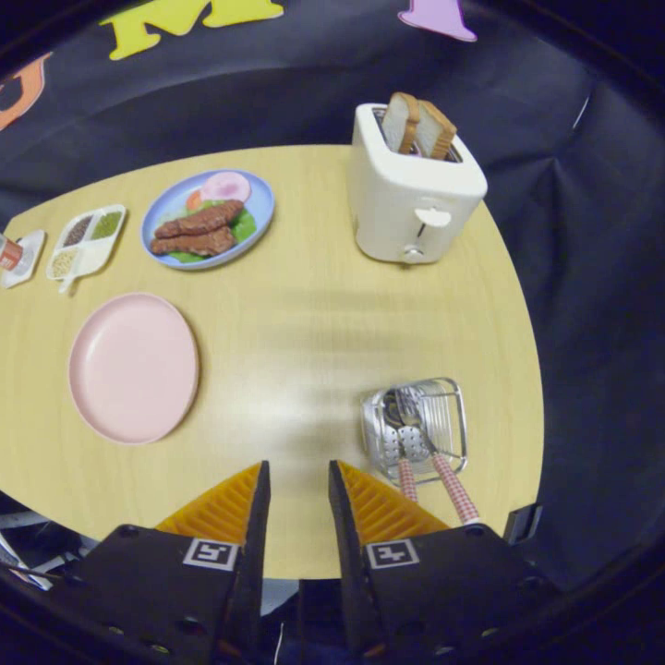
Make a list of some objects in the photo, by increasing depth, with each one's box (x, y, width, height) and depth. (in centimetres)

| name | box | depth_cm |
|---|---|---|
| white toaster | [347, 103, 140, 160] | 26.6 |
| pink plate | [68, 293, 131, 152] | 33.8 |
| white divided tray | [46, 204, 81, 89] | 37.4 |
| blue plate | [140, 169, 134, 102] | 40.7 |

